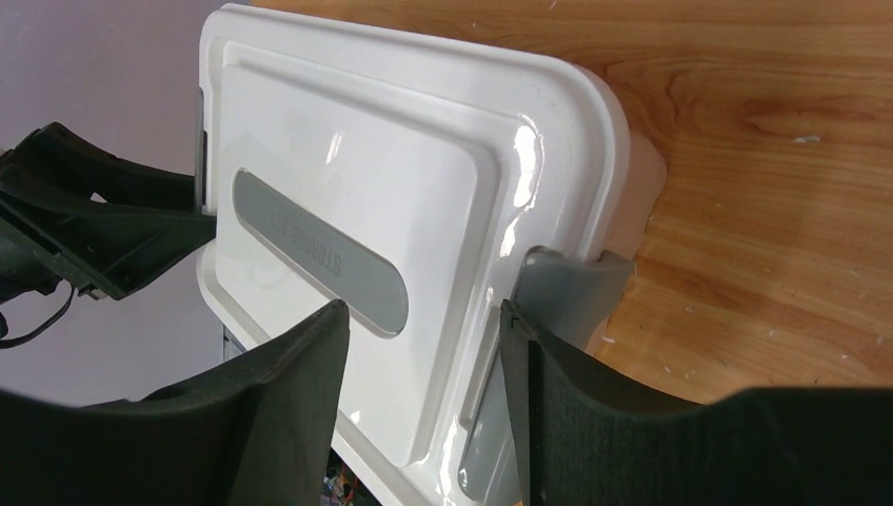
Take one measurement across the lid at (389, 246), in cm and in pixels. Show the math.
True size ~ 19.5 cm
Edge pixels: (353, 467), (425, 36)
Size in pixels = sqrt((425 - 353)**2 + (467 - 36)**2) = 437 px
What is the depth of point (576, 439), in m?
0.07
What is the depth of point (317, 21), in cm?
21.0
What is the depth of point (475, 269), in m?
0.16
